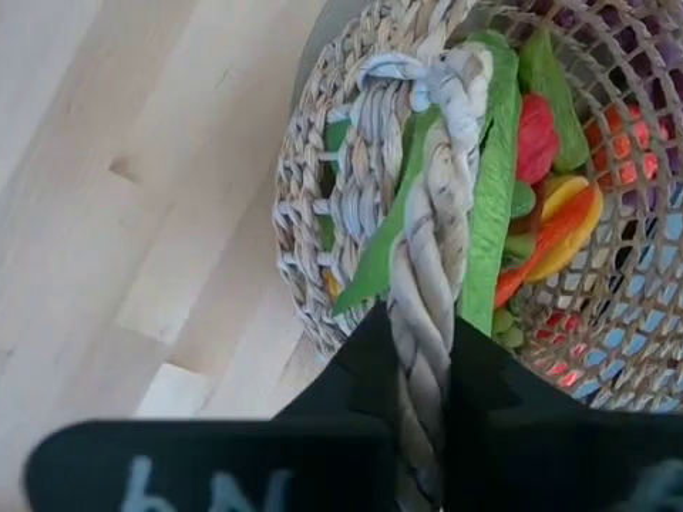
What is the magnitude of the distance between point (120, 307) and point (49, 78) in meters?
0.155

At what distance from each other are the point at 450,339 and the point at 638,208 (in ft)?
1.086

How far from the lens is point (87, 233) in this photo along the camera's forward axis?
0.308 metres

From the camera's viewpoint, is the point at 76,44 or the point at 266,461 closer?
the point at 266,461

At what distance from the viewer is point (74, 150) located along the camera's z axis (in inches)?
11.55

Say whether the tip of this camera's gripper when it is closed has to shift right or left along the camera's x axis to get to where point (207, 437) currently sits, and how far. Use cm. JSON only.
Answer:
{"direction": "left", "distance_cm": 2.2}

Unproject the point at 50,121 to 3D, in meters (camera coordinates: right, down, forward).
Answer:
(-0.182, -0.084, 0.285)

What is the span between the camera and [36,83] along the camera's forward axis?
0.277 m

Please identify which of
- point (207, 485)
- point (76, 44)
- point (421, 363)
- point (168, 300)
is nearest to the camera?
point (207, 485)

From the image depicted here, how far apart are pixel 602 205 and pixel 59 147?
0.387 meters

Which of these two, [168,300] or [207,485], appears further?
[168,300]

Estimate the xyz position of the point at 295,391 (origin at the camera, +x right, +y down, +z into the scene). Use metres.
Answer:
(-0.040, 0.117, 0.397)

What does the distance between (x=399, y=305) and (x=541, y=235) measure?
29.3 cm

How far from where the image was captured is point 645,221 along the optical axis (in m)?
0.332

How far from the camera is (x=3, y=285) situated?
296 millimetres

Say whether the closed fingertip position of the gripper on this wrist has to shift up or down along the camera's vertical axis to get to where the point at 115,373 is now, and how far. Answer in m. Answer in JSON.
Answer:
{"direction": "down", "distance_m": 0.069}

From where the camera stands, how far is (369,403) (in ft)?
0.207

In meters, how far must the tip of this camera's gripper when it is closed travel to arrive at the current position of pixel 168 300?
0.269

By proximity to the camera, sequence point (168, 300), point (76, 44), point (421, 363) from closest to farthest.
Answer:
point (421, 363) < point (76, 44) < point (168, 300)

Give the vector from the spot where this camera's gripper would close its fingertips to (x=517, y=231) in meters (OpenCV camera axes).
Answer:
(0.112, -0.035, 0.211)

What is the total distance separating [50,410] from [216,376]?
0.382ft

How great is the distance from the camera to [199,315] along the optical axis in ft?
1.148

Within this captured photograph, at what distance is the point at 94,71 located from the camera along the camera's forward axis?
28.7cm

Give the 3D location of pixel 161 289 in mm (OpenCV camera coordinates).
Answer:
(-131, 24, 335)

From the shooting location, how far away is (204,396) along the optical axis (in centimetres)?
36.6

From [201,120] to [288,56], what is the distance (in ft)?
0.255

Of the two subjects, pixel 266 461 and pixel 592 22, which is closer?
pixel 266 461
